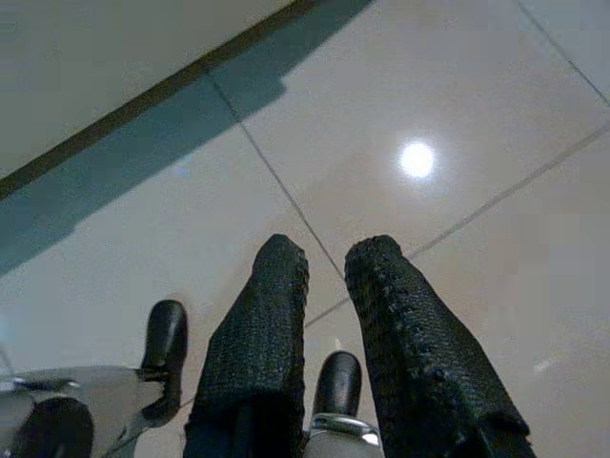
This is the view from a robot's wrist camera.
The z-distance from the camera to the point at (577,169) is 27.4 inches.
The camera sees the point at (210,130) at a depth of 28.5 inches.
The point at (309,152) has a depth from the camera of 28.3 inches.
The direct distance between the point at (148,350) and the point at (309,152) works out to 17.4 inches.
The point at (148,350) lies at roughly 24.8 inches from the camera.
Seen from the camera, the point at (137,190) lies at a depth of 27.7 inches.
